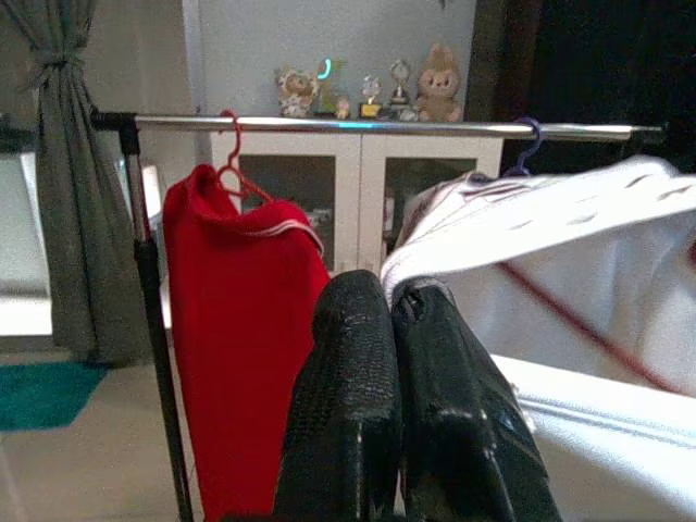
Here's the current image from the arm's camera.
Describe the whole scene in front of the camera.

A metal rail stands in a room with a red garment hanging on the left and white fabric on the right, where two black gripper jaws reach in. Behind it is a white cabinet with glass doors, with small figures and trophies above it. A grey curtain and part of a teal mat are on the left.

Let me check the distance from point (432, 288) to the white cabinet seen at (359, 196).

Roughly 99.1 cm.

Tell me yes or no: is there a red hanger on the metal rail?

Yes, there is.

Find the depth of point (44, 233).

Roughly 117.3 cm.

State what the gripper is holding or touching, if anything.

The gripper's black jaws appear to be pinching the edge of a white piece of fabric.

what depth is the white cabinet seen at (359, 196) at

Roughly 106.2 cm.

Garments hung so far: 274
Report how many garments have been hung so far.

So far, 274 garments have been hung.

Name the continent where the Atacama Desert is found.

The Atacama Desert is in South America.

